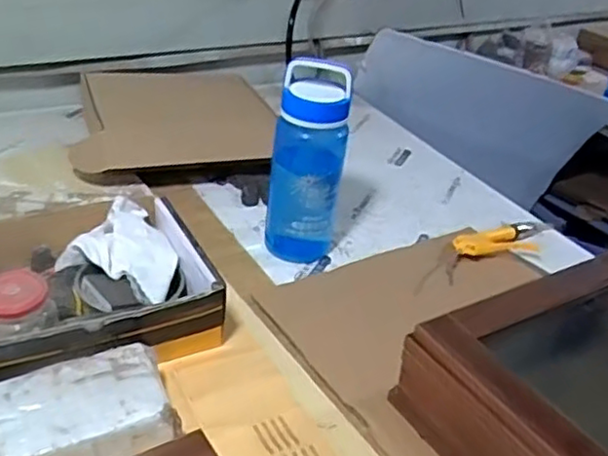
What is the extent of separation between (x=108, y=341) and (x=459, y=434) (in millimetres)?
372

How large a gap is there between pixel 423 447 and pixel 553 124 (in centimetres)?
118.2

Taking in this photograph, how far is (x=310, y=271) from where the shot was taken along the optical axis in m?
0.985

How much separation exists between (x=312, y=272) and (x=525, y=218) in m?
0.437

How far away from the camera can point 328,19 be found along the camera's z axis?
1586 mm

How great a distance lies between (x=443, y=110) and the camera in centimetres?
169.4

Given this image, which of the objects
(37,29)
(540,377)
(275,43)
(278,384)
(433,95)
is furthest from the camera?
(433,95)

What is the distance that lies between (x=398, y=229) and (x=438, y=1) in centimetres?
77.4

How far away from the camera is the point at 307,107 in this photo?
894mm

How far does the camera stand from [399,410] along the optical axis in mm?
747

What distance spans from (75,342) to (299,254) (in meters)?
0.426

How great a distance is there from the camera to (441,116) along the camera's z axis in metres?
1.717

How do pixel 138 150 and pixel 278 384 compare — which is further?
pixel 138 150

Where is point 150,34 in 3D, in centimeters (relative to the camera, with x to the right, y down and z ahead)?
(-32.5, -40.9, 138.1)

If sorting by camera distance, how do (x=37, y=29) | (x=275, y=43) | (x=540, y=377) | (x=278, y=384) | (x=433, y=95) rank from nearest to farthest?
(x=278, y=384)
(x=540, y=377)
(x=37, y=29)
(x=275, y=43)
(x=433, y=95)

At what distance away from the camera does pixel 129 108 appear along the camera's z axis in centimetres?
131.8

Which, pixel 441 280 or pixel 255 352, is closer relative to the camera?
pixel 255 352

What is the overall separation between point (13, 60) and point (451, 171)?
89.9 cm

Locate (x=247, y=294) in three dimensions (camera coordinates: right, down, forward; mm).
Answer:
(-79, 93, 911)

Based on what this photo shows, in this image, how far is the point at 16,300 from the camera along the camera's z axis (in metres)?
0.661

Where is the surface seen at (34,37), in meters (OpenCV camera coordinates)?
(-0.533, -0.377, 1.288)

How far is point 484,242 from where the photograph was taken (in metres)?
1.064

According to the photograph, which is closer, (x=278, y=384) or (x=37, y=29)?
(x=278, y=384)
